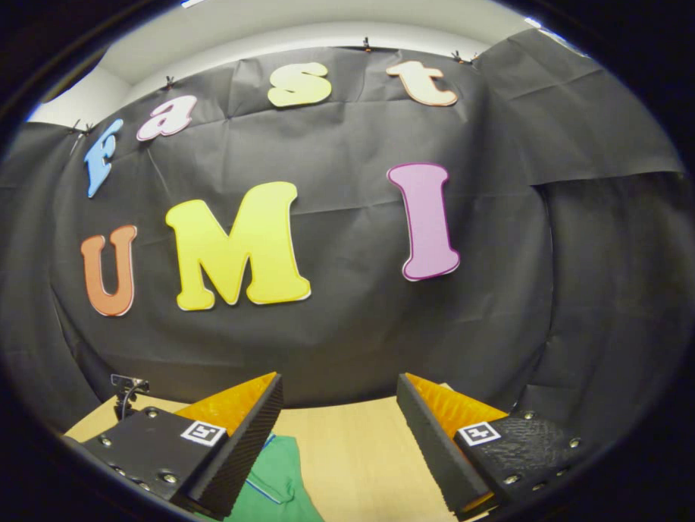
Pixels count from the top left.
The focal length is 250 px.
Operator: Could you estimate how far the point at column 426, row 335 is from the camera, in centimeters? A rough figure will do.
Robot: 56 cm.
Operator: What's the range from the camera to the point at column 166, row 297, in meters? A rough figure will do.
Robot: 0.50 m.
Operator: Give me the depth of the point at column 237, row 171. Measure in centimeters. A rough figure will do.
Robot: 55 cm.
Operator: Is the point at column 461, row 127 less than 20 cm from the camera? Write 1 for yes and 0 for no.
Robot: 0
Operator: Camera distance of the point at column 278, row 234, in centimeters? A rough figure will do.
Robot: 54 cm.
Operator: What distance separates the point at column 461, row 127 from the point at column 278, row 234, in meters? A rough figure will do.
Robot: 0.65 m.
